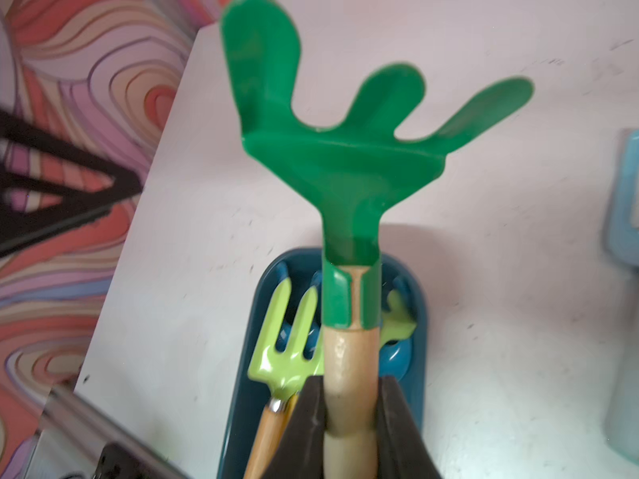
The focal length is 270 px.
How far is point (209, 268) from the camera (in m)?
0.385
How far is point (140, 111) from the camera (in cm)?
57.2
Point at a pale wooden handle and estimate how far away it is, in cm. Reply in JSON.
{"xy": [351, 346], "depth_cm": 8.2}
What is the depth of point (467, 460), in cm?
21.4
